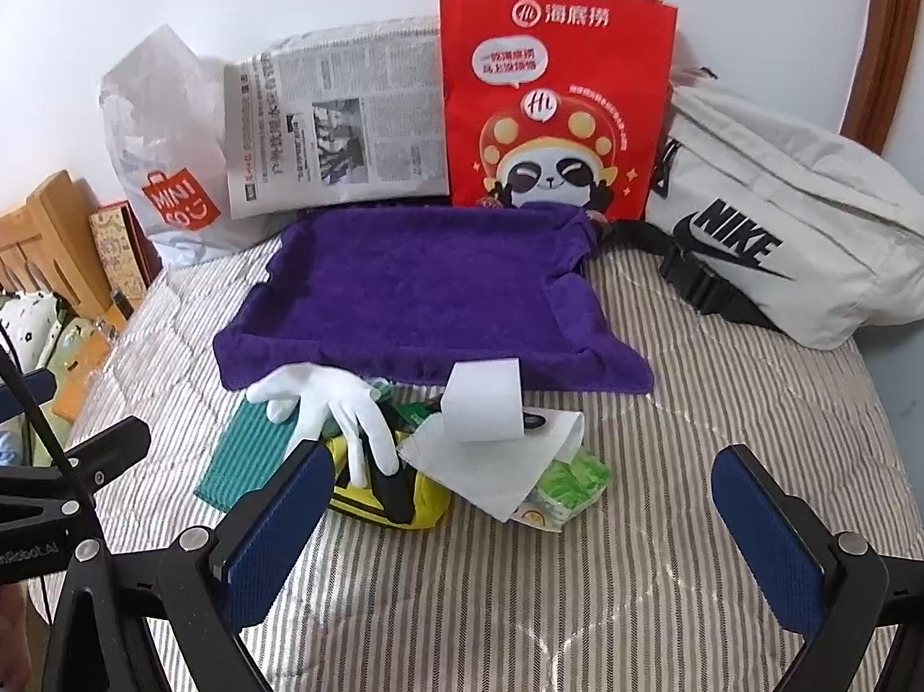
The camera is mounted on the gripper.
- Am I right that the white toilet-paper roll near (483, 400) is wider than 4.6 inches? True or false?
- false
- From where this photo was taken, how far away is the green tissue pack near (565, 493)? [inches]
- 10.5 inches
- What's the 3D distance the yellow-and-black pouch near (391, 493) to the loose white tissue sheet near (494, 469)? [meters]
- 0.073 meters
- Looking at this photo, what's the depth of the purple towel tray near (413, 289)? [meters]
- 0.443 meters
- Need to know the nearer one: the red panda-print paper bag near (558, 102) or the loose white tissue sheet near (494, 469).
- the loose white tissue sheet
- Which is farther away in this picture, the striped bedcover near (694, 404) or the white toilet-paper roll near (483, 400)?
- the striped bedcover
